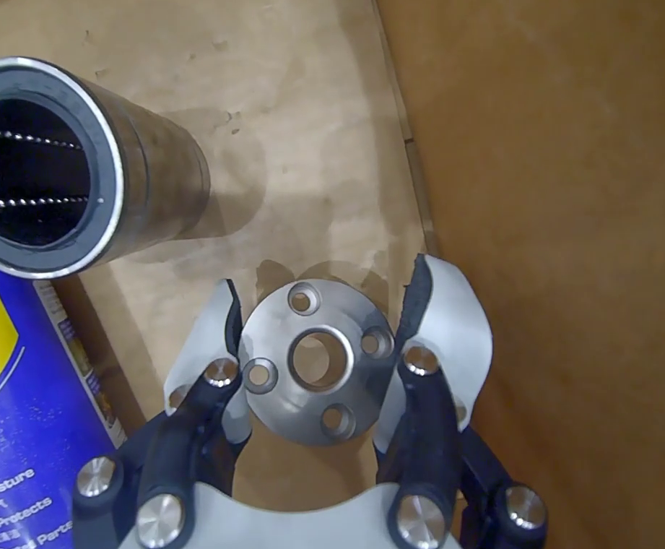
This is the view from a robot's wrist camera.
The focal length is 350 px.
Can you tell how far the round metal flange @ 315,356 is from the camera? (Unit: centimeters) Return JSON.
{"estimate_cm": 15.9}
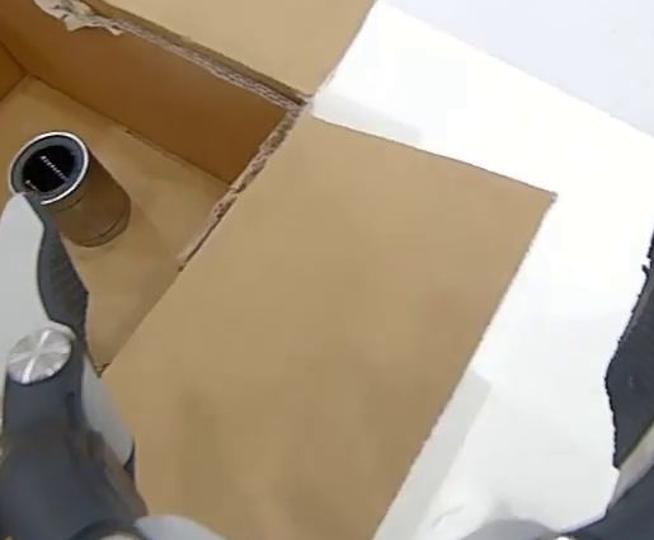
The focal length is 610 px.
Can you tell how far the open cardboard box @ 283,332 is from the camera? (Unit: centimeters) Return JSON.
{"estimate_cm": 23.6}
